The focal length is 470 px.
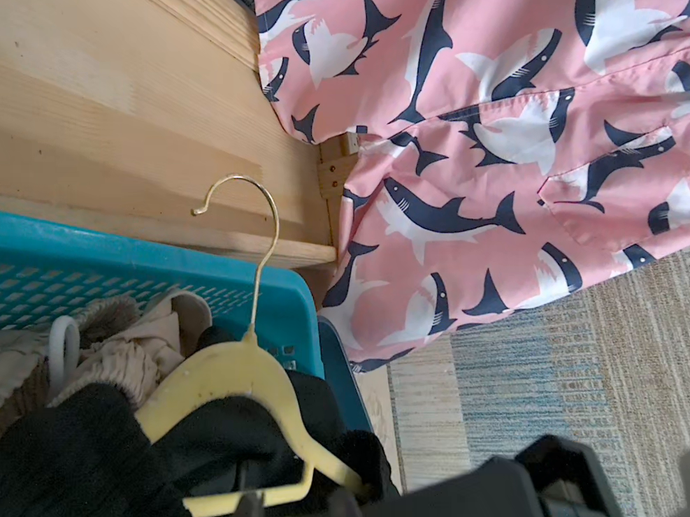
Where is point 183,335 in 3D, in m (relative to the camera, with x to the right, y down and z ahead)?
(-0.084, 0.036, 0.239)

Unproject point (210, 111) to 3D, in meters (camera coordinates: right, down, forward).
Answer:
(-0.127, -0.128, 0.415)

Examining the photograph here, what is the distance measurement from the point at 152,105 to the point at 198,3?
129 mm

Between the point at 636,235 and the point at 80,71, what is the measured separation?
0.455 m

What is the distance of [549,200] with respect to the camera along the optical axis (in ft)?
1.460

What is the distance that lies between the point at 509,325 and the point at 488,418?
0.406 ft

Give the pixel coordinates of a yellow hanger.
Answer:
(233,376)

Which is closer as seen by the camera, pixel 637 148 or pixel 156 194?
pixel 156 194

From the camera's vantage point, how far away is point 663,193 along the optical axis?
0.413 metres

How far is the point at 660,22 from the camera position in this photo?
1.253ft

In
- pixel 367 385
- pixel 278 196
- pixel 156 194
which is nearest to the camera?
pixel 156 194

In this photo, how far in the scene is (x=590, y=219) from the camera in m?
0.435

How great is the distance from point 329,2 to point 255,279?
290 mm

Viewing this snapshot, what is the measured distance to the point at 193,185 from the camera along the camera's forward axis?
383 mm

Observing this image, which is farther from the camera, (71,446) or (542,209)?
(542,209)

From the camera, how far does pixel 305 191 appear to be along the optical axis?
555 mm

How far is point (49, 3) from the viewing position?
0.909ft

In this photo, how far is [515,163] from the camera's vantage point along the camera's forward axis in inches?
17.54
